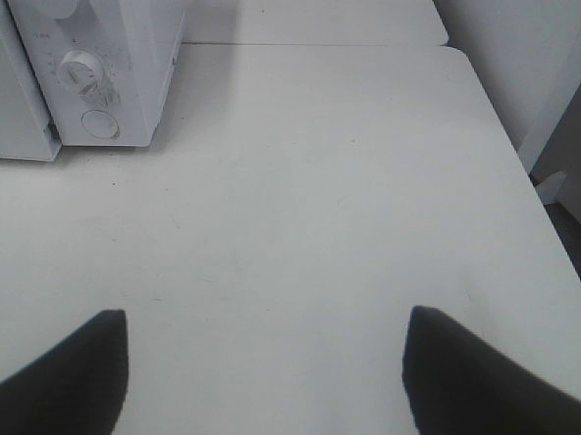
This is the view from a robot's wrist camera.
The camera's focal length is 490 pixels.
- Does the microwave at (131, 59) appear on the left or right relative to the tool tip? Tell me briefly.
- Going by the photo, left.
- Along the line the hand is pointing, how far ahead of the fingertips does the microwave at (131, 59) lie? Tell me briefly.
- Approximately 37.0 cm.
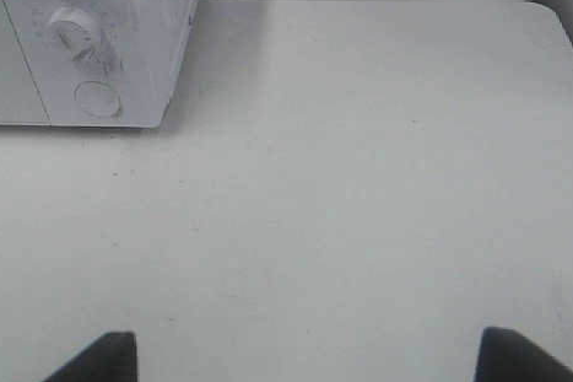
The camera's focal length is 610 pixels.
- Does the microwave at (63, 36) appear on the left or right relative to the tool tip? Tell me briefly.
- Going by the photo, left.
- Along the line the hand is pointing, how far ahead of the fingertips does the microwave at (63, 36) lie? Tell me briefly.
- Approximately 35.9 cm.
